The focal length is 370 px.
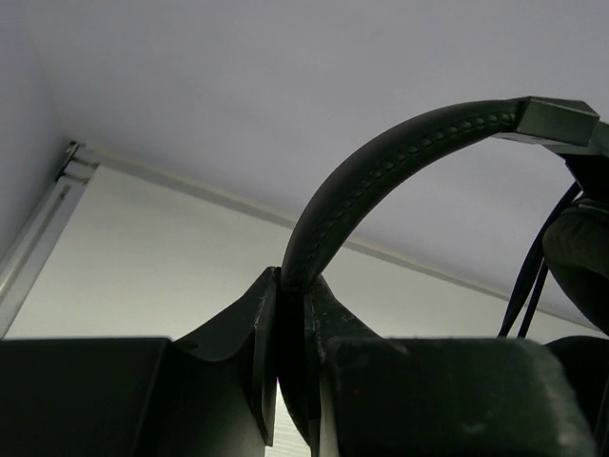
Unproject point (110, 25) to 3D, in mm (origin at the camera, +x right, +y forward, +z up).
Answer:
(-205, 384, 218)

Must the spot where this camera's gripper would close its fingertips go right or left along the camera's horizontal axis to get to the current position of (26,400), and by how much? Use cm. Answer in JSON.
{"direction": "left", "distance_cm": 1.8}

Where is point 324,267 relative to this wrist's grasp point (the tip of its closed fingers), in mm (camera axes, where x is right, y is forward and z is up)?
(11, -31, 6)

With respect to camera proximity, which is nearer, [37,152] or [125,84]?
[125,84]

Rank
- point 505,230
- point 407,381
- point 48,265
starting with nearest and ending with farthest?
point 407,381, point 48,265, point 505,230

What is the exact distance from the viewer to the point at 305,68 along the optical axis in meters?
0.39

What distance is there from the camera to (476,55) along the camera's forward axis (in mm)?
339

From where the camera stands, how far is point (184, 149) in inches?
21.53

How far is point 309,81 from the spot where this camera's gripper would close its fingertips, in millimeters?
309

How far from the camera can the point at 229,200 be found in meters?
0.62

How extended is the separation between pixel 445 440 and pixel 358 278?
626 mm

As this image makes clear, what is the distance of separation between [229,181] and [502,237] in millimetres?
444

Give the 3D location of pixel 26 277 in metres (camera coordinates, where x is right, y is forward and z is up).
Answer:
(-0.362, 0.475, -0.056)

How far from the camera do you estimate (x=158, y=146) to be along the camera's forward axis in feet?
1.80

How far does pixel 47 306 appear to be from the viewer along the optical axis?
467 millimetres

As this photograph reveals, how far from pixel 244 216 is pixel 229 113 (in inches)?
7.66

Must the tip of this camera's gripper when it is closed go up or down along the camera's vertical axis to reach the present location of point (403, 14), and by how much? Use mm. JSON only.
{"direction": "up", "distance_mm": 206}

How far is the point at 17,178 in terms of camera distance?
469mm

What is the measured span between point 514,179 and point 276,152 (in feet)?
1.02

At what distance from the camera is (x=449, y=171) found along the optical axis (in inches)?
18.98

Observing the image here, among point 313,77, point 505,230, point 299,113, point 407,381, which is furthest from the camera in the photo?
point 505,230

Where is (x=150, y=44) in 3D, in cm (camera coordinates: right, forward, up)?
(-16.8, 39.6, 20.4)

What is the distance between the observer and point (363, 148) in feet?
0.37

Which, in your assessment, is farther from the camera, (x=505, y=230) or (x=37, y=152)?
(x=505, y=230)

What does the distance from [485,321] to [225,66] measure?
0.64 meters

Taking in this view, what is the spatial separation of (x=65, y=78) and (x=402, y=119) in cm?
42.0

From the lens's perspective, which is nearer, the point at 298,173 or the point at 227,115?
the point at 227,115
